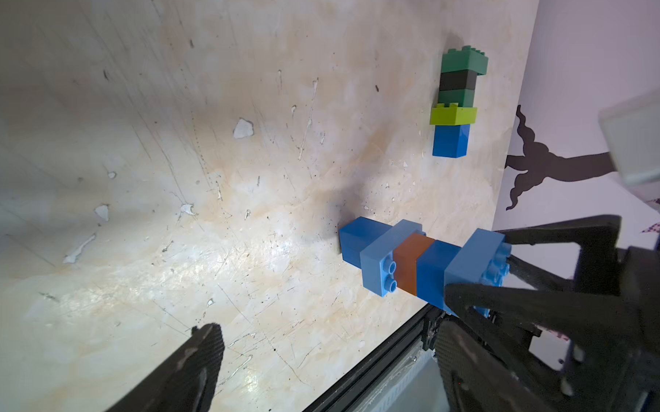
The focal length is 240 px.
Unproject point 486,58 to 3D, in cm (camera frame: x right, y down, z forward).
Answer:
(20.1, -17.7, 31.2)

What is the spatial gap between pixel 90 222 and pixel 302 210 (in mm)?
123

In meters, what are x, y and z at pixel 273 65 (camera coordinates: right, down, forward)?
(-0.036, -0.085, 0.155)

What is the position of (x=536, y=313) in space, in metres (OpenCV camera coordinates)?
(0.097, 0.047, 0.117)

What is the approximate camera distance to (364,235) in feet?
0.713

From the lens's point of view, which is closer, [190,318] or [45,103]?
[45,103]

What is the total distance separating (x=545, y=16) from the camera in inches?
21.57

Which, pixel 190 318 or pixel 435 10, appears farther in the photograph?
pixel 435 10

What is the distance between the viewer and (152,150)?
12.2 centimetres

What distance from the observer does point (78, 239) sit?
0.110 m

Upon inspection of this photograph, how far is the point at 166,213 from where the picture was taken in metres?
0.132

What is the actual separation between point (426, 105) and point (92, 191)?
31.2cm

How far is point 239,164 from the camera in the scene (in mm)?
154

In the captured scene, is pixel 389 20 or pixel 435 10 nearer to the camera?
pixel 389 20

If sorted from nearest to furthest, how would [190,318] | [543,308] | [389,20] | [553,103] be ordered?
1. [543,308]
2. [190,318]
3. [389,20]
4. [553,103]

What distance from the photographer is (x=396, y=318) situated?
1.192 ft

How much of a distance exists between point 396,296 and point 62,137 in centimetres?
35.4

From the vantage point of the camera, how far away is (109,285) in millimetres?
122

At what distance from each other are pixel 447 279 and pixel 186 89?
18.6 cm

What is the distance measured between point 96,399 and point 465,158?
0.489 m

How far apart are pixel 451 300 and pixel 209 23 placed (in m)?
0.205

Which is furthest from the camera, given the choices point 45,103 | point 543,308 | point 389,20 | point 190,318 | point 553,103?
point 553,103

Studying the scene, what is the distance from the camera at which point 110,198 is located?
115mm
